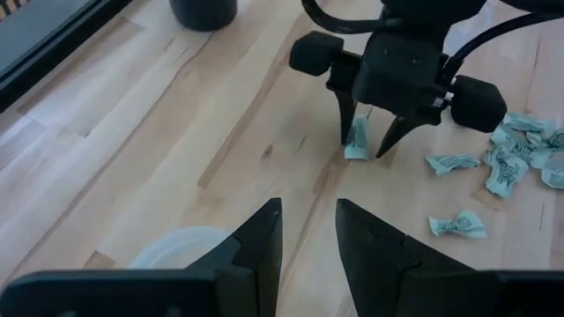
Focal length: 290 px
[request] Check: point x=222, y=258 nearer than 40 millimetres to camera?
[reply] no
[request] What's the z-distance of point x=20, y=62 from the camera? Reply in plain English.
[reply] Roughly 313 millimetres from the viewpoint.
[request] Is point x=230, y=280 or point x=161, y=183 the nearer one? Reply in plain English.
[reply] Should be point x=230, y=280.
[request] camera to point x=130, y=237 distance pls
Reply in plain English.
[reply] It's 264 millimetres away.
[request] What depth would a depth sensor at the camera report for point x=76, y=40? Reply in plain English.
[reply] 347 millimetres.
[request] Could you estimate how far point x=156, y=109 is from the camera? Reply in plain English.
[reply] Depth: 323 millimetres.
